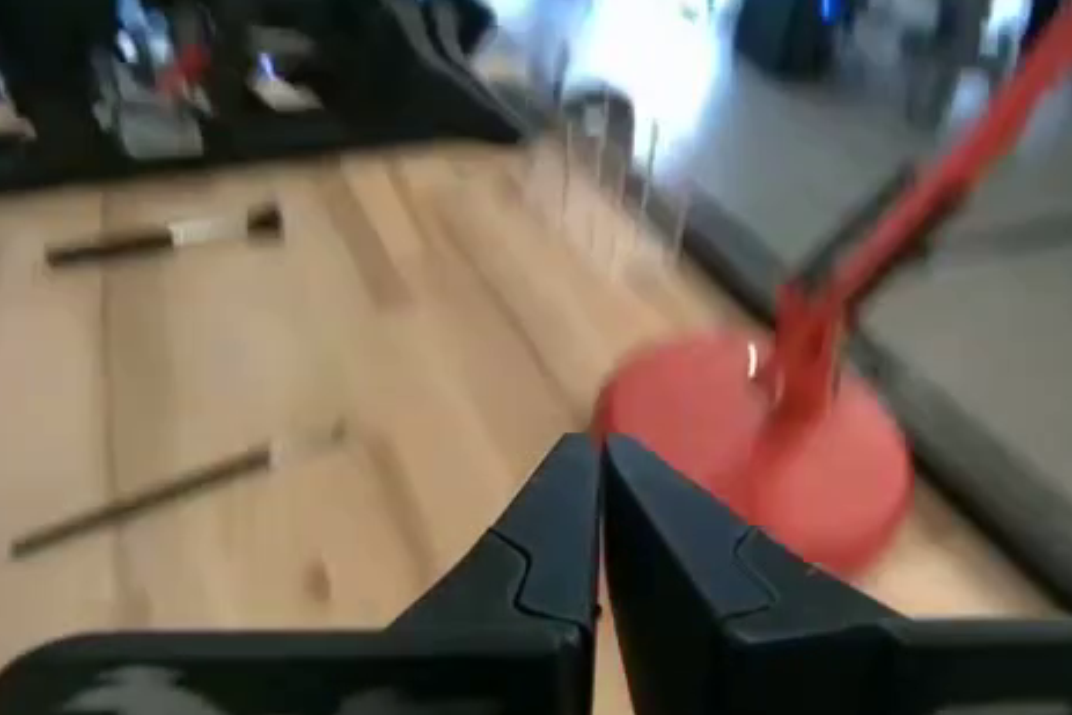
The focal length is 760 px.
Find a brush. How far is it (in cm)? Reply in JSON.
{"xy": [258, 225], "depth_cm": 48.6}
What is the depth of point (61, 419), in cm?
35.0
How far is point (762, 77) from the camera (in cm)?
323.7
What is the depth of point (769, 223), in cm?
225.3
